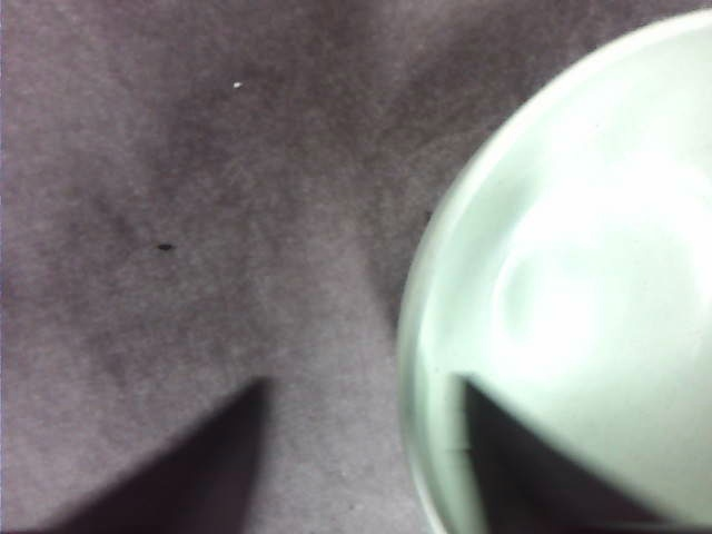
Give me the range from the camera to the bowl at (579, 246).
15.4 centimetres
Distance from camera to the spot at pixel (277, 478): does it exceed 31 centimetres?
no
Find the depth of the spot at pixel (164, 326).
14.3 centimetres
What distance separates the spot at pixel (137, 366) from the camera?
14.4 centimetres
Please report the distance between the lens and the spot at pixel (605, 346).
15.7 centimetres
